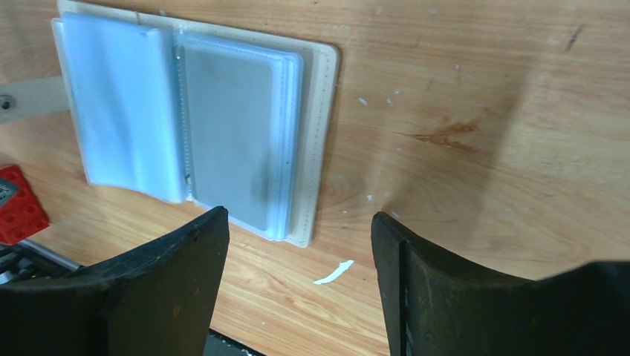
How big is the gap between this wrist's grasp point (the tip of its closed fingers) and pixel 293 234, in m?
0.031

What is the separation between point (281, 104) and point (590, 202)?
0.122m

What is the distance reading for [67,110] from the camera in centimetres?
21.7

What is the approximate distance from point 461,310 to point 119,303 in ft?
0.224

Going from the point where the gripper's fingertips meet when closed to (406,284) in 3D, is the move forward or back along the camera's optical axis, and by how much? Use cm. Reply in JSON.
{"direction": "back", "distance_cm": 5.6}

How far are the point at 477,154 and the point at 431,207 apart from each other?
3.0 cm

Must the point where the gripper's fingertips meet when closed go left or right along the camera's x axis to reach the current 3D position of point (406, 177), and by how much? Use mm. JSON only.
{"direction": "right", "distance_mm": 47}

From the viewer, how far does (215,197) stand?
0.177 metres

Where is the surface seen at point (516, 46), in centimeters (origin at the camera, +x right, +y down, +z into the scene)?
(6.7, -4.3, 10.4)

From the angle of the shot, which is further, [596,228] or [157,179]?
[157,179]

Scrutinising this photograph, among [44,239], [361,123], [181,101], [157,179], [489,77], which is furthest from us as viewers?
[44,239]

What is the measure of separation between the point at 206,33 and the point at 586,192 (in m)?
0.168

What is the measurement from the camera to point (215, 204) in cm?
18.0

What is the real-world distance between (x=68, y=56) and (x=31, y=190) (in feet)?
0.638

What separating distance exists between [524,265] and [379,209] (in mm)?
65

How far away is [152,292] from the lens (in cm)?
7.8

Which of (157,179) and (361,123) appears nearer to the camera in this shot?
(361,123)

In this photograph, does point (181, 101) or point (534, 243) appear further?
point (181, 101)

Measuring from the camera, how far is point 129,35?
5.85 inches

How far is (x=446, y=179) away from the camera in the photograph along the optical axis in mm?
132

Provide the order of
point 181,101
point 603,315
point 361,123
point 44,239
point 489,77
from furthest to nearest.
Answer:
point 44,239 > point 181,101 > point 361,123 > point 489,77 > point 603,315

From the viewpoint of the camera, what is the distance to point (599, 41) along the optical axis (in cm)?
9.5

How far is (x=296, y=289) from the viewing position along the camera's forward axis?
200 mm

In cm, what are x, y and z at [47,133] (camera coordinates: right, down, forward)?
(-20.1, -3.2, 24.0)

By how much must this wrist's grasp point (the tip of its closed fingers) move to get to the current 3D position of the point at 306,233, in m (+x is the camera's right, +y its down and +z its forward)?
(0.003, 0.013, 0.023)

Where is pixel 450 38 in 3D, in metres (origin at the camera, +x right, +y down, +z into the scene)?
(0.048, -0.048, 0.110)

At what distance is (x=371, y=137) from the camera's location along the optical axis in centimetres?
13.7
